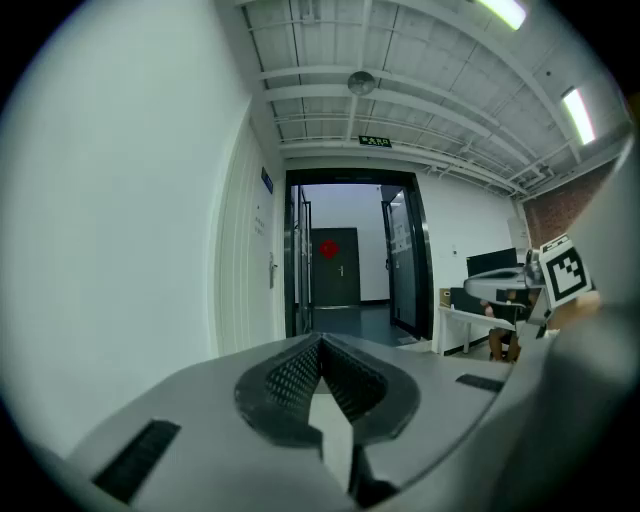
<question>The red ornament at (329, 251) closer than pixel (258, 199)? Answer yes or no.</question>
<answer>no</answer>
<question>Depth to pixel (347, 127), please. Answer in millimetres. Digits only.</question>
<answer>1296</answer>
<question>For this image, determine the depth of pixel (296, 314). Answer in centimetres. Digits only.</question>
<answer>180.0</answer>
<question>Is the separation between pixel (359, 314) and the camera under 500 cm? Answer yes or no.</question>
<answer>yes</answer>
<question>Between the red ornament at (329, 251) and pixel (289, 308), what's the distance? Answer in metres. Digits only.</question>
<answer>3.018</answer>
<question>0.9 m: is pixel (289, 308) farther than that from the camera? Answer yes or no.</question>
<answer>yes</answer>
